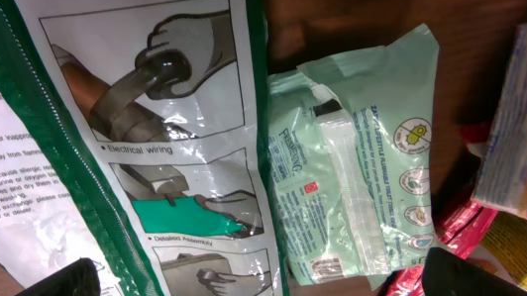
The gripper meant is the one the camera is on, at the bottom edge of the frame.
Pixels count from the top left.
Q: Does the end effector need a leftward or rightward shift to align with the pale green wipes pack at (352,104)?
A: Right.
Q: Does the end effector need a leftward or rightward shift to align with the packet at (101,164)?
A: Left.
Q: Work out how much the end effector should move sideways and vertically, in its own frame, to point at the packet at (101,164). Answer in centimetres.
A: Left by 5.4cm / up by 2.3cm.
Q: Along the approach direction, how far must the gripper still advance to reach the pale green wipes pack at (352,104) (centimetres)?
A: Approx. 3.6cm.
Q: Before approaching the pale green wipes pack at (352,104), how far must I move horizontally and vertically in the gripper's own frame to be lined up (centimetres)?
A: Right by 3.3cm / up by 4.4cm.
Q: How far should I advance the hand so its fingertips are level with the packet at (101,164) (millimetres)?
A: Approx. 31mm.
